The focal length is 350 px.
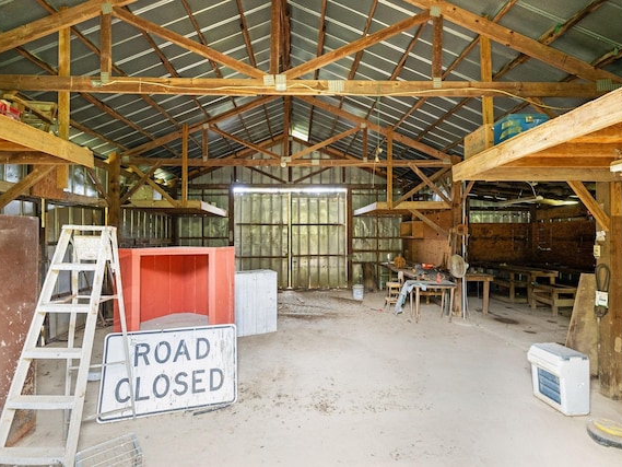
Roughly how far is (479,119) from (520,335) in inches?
174

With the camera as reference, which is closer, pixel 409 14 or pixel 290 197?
pixel 409 14

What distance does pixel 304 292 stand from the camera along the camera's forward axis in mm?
12631

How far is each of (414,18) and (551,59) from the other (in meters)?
1.82

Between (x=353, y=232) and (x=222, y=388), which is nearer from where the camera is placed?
(x=222, y=388)

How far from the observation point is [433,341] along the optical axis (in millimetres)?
6592

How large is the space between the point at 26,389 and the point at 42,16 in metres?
4.21

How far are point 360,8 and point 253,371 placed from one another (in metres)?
5.81

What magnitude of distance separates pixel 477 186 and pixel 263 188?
23.7ft

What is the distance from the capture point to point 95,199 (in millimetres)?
7148

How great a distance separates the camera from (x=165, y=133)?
8971 millimetres

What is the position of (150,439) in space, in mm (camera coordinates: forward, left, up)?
(3377, 1561, -1995)

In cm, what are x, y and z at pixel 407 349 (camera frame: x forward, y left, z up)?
(616, -167, -202)

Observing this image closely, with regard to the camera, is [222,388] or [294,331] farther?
[294,331]

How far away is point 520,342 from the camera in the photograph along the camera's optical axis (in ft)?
21.4

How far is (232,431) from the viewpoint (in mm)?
3543

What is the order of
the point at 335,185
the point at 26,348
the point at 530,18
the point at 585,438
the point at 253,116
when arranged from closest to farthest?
the point at 26,348 < the point at 585,438 < the point at 530,18 < the point at 253,116 < the point at 335,185

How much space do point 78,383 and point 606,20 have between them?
624 centimetres

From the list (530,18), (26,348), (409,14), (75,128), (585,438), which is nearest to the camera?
(26,348)

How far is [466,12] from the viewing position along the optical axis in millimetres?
4586

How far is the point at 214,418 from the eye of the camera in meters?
3.79

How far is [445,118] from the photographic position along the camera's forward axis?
7.72 meters

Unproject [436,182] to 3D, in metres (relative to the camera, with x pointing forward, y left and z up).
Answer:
(11.53, -4.09, 1.67)
